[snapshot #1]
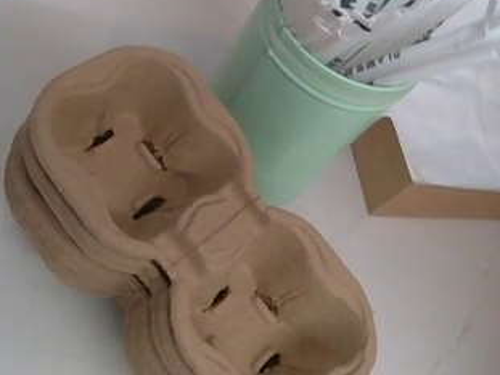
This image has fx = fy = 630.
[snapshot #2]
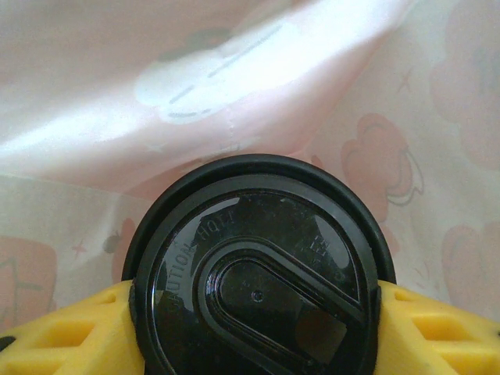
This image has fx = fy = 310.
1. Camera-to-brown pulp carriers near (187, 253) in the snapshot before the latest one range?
The camera is 0.314 m from the brown pulp carriers near (187, 253) in the snapshot before the latest one.
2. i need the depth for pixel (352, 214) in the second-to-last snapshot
Estimated at 0.497 m.
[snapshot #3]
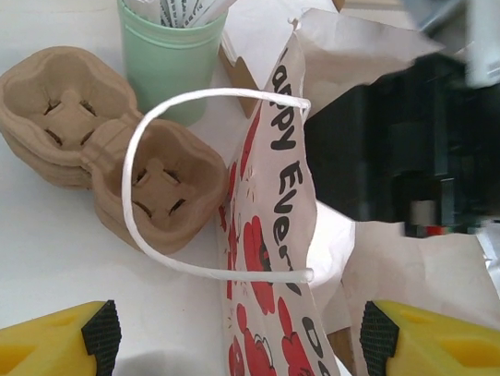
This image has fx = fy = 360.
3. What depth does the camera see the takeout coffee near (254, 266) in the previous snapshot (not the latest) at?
The takeout coffee near (254, 266) in the previous snapshot (not the latest) sits about 0.091 m away.
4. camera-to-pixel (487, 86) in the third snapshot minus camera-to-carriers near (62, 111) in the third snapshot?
Depth difference is -0.206 m.
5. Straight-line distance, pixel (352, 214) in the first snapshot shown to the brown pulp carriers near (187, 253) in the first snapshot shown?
Estimated: 0.214 m.
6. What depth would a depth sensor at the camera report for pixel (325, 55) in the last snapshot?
Approximately 0.221 m.
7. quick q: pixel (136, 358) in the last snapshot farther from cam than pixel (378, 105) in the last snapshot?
yes
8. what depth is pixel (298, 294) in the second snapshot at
Estimated at 0.090 m.
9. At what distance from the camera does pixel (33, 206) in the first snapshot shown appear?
Estimated at 0.317 m.
